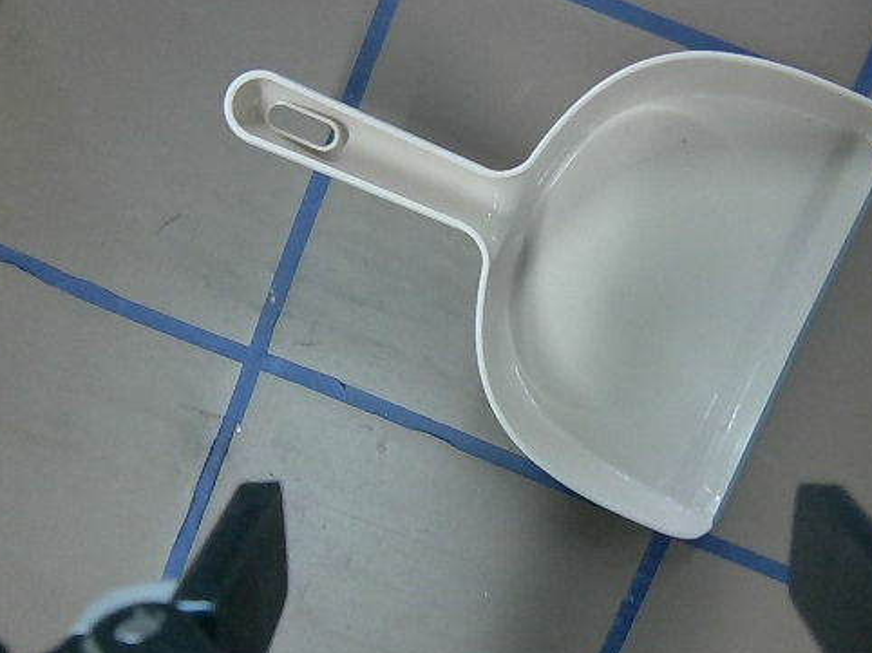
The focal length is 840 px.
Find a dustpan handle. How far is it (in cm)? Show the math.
Location: (275, 114)
Edge pixels: (226, 92), (502, 215)
Span in the image = √((502 − 226)² + (215 − 92)²) = 302 px
Real span ≈ 16.0 cm
Depth = focal length × real span / span in the image = 840 × 16.0 / 302 = 44.5 cm
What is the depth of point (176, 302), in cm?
45.0
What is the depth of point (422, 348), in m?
0.447
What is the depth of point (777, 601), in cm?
44.5
